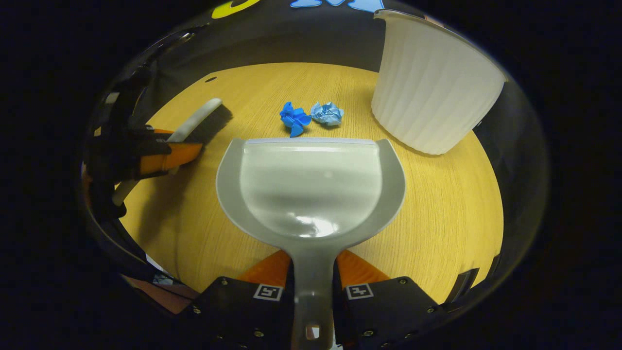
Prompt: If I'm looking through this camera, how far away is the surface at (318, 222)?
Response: 15.0 centimeters

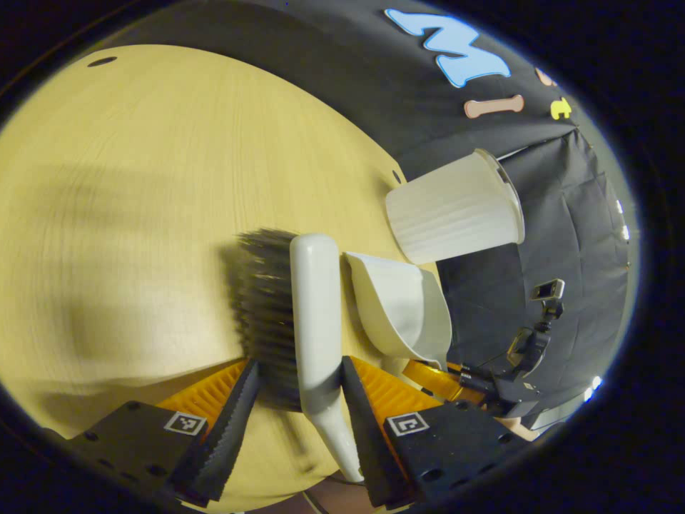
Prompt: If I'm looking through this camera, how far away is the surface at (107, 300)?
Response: 7.2 centimeters

